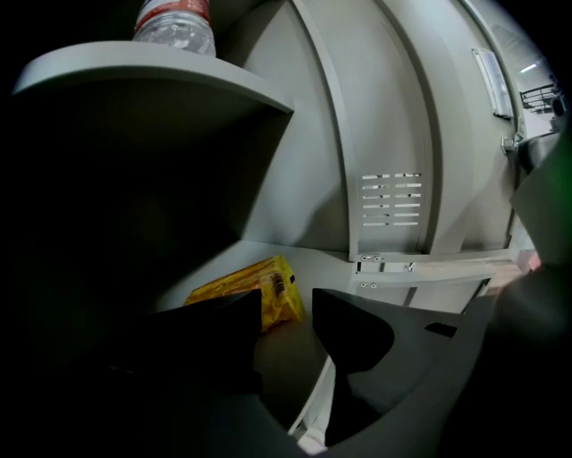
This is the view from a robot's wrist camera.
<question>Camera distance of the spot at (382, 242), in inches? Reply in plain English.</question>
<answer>The depth at the spot at (382, 242) is 5.7 in.</answer>
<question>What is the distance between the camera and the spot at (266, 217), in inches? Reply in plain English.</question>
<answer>From the lens, the spot at (266, 217) is about 9.1 in away.</answer>
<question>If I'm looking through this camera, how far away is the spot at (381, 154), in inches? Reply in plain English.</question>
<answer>Judging by eye, the spot at (381, 154) is 4.4 in from the camera.</answer>
